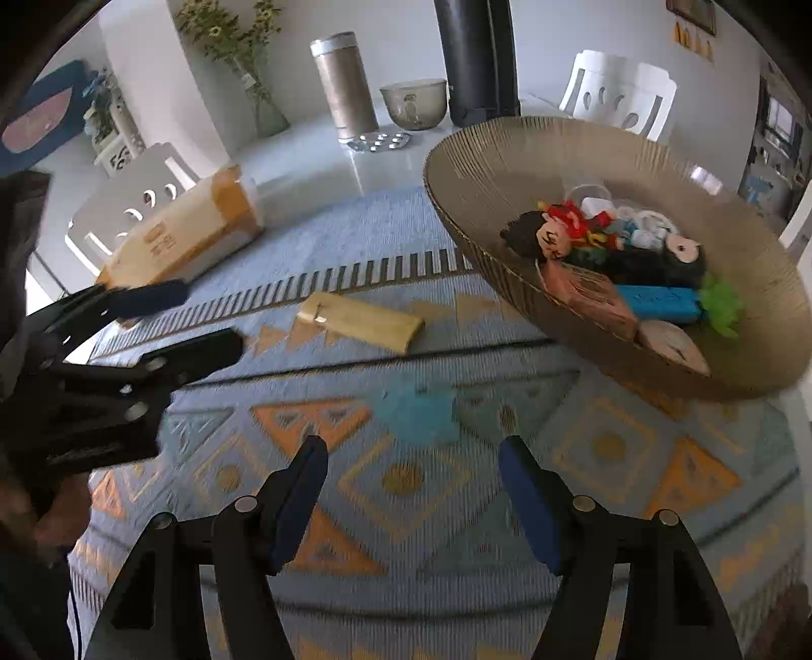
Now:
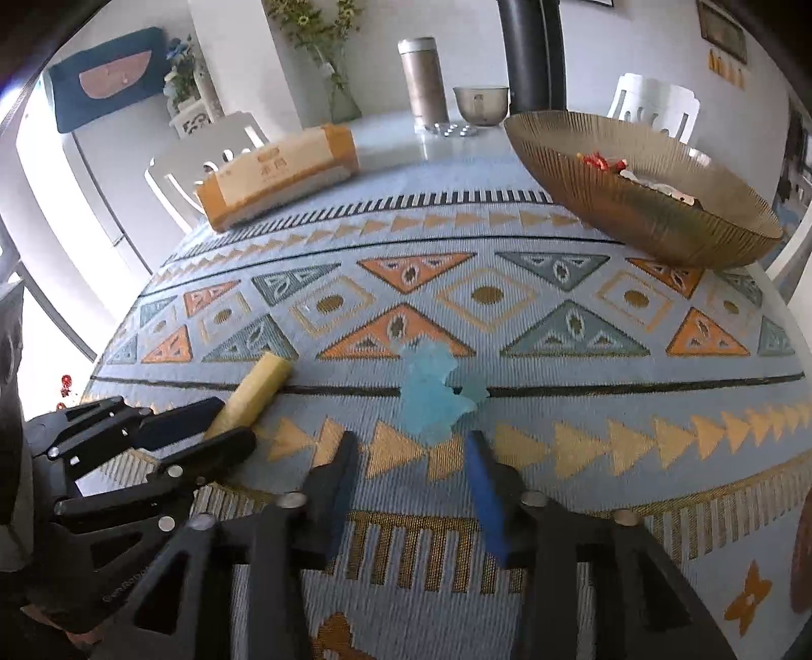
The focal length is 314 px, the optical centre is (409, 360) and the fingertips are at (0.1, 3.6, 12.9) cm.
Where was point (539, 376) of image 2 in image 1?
[463, 601]
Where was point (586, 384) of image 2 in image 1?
[522, 603]
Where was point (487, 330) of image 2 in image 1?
[402, 538]
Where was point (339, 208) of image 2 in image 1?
[235, 299]
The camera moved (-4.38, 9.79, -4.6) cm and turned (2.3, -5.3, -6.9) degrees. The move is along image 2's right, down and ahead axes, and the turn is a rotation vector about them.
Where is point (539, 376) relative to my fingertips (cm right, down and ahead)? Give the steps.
Same point in image 1: (463, 601)
Lens distortion: too large to triangulate
Estimated depth ≈ 14.1 cm
Right of the camera ≈ 6.2 cm
Down from the camera ≈ 0.8 cm
From the fingertips = (right, down, depth) - fingertips = (6.2, 0.8, 14.1) - (0.1, 3.6, 12.9) = (6.1, -2.8, 1.2) cm
If I closed now, would that point be between the fingertips? no
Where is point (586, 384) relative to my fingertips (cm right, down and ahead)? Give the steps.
Same point in image 1: (522, 603)
Lens distortion: too large to triangulate
Estimated depth ≈ 13.4 cm
Right of the camera ≈ 8.6 cm
Down from the camera ≈ 1.1 cm
From the fingertips = (right, down, depth) - fingertips = (8.6, 1.1, 13.4) - (0.1, 3.6, 12.9) = (8.5, -2.5, 0.5) cm
If I closed now, would that point be between the fingertips? no
